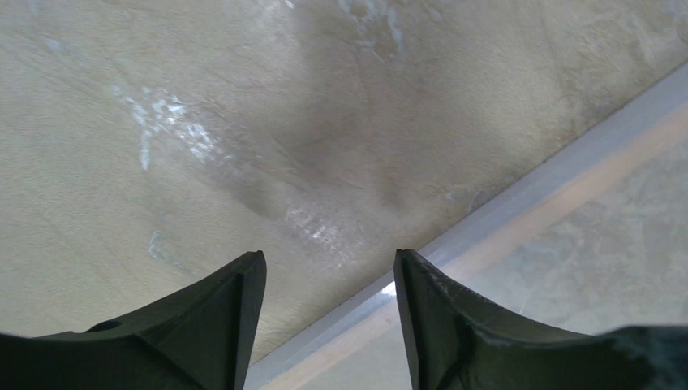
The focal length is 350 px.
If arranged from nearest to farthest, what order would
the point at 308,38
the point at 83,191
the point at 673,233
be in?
the point at 308,38 → the point at 83,191 → the point at 673,233

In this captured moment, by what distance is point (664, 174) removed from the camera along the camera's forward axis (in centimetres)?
16.7

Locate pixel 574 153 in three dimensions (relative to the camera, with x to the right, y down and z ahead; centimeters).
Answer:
(10.4, -2.1, 15.9)

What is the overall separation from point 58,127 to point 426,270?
6.20 inches

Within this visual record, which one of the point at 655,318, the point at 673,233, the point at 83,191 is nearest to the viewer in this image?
the point at 83,191

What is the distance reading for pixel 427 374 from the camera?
10.6 cm

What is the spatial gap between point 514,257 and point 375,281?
75 mm

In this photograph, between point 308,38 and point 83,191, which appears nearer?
point 308,38

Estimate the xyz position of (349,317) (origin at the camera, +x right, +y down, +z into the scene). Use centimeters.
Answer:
(0.0, 6.6, 19.4)

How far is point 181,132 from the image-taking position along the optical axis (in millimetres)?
146

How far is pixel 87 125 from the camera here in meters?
0.14

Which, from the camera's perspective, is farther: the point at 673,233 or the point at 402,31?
the point at 673,233

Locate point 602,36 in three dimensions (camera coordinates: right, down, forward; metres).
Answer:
(0.101, -0.065, 0.138)

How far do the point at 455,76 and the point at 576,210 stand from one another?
9.4cm

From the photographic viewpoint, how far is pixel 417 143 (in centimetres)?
15.4

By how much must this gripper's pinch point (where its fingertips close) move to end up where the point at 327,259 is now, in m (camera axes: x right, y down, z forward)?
(-0.003, 0.006, 0.030)

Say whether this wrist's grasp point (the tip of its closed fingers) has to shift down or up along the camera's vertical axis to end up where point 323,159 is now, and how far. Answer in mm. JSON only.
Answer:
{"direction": "up", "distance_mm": 42}

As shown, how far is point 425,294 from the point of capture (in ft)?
0.35

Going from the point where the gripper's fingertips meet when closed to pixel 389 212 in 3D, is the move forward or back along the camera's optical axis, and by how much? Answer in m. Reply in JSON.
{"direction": "forward", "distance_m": 0.020}

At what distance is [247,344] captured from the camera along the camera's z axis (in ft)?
0.40

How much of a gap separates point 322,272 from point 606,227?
14.9 cm

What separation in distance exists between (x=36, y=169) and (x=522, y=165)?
21.6 centimetres

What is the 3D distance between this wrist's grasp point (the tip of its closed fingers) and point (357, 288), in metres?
0.05

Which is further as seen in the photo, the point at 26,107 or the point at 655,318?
the point at 655,318

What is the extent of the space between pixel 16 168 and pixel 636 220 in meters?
0.29

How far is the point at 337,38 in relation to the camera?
13.4 cm

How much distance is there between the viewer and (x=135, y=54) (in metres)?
0.13
